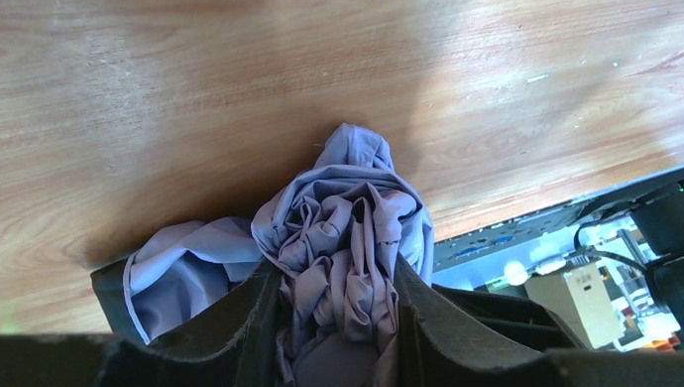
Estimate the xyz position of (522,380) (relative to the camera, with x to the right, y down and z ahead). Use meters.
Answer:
(0.018, 0.019, 0.042)

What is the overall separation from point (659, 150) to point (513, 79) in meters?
0.264

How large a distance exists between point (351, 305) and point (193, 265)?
71mm

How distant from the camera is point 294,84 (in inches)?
4.27

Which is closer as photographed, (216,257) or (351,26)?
(351,26)

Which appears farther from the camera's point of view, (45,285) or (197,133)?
(45,285)

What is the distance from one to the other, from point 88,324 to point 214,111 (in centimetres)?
18.7

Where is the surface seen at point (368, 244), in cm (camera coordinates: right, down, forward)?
(0.7, 1.4, 11.8)

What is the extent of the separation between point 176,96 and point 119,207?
54 mm

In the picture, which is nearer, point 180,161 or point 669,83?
point 180,161

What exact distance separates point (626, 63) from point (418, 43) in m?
0.105

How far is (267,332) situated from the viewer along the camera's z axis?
0.093m

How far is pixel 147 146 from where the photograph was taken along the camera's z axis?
0.110 metres

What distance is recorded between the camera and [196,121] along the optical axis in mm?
108

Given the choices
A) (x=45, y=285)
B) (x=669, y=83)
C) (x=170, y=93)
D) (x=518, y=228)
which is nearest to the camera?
(x=170, y=93)

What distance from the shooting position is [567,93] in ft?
0.563

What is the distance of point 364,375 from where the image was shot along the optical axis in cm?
10.6

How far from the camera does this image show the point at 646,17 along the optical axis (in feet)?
0.455

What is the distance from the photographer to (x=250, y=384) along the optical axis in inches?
3.01

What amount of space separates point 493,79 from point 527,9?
0.100ft

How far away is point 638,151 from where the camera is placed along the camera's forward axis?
310mm

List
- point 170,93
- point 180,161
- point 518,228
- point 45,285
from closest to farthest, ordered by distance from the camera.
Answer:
1. point 170,93
2. point 180,161
3. point 45,285
4. point 518,228

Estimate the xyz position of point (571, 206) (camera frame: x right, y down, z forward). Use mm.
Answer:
(224, 13, 416)
